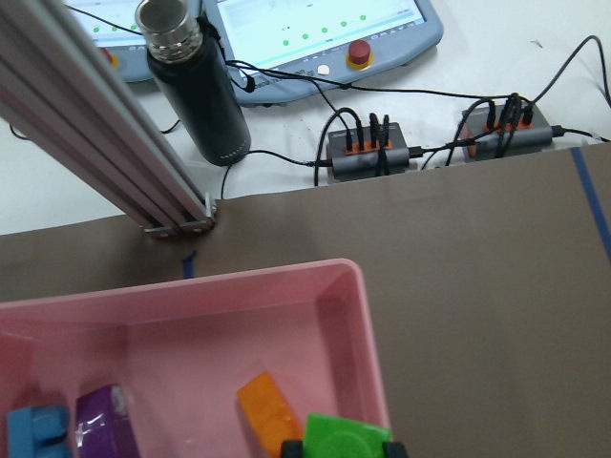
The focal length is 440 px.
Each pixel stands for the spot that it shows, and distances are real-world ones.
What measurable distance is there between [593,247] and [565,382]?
12.9 centimetres

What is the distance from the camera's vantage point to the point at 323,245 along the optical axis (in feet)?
1.430

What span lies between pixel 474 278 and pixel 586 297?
0.100 metres

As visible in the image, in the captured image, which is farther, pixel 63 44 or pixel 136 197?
pixel 136 197

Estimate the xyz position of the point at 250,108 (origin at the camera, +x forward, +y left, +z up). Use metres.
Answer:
(0.618, 0.078, 0.167)

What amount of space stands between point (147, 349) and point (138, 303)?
2.97 inches

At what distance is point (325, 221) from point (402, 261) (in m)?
0.085

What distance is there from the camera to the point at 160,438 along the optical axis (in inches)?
15.27

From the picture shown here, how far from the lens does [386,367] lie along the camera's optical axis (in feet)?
1.294

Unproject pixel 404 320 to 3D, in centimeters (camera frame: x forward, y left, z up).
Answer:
(40.7, -9.0, -8.5)

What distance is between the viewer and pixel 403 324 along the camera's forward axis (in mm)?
406

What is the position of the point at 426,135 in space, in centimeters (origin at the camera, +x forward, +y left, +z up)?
(58.5, -15.8, 12.3)

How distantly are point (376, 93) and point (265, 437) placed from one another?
1.517 feet

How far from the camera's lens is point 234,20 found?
63.6cm

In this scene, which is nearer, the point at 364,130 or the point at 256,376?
the point at 256,376

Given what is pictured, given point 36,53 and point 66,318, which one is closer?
point 36,53

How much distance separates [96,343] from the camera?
419mm

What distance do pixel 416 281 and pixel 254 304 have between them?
15.4 cm

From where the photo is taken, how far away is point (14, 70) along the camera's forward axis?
0.220 meters

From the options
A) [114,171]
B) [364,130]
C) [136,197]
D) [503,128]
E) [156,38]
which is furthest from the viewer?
[364,130]

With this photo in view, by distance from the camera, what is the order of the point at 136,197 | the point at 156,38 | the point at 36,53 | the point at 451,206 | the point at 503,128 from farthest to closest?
the point at 503,128
the point at 451,206
the point at 156,38
the point at 136,197
the point at 36,53

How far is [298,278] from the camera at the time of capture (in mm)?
347

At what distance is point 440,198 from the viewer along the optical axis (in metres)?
0.443
